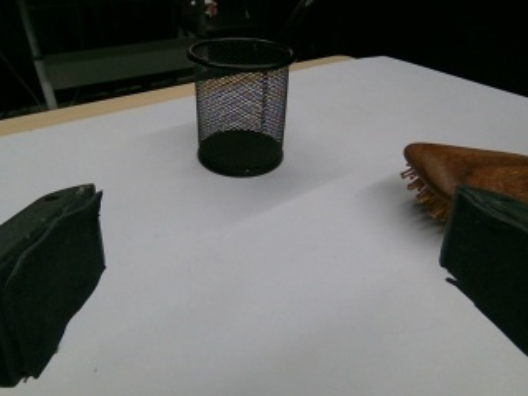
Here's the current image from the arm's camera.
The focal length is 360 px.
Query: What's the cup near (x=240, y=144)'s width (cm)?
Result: 7.5 cm
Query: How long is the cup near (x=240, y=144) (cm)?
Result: 12.5 cm
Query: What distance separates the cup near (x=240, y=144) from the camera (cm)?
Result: 30.2 cm
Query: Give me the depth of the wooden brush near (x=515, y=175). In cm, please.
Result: 24.7 cm
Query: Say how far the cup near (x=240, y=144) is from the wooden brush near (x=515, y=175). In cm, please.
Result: 20.3 cm
